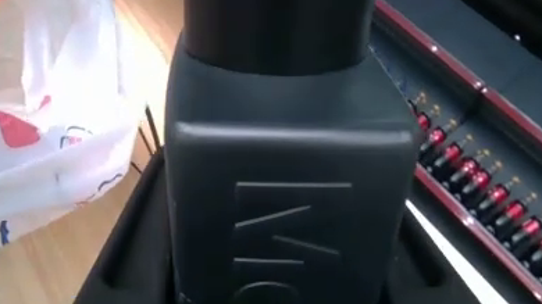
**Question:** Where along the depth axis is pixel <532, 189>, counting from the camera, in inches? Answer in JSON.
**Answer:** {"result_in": 87.4}

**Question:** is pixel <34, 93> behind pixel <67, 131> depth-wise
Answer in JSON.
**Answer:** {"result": true}

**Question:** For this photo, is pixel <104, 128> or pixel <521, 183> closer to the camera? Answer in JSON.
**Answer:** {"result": "pixel <104, 128>"}

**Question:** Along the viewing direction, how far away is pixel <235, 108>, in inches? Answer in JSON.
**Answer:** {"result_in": 2.5}

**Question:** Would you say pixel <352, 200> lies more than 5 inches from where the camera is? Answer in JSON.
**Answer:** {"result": false}

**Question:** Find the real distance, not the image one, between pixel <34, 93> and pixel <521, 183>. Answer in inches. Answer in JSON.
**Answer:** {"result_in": 93.5}

